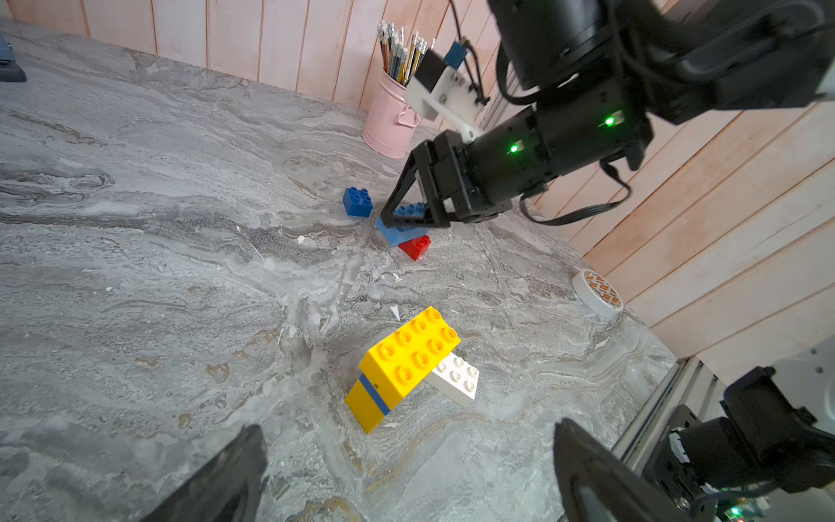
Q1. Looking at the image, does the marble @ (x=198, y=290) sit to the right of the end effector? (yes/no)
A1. No

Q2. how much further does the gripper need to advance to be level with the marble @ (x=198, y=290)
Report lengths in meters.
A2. 0.146 meters ahead.

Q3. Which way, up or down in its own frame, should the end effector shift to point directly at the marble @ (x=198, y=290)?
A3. Go down.

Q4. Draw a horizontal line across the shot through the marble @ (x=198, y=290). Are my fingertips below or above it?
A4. The fingertips appear below the marble @ (x=198, y=290) in the shot.

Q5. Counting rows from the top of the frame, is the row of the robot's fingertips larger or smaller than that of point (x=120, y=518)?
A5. The row number is smaller for the robot's fingertips.

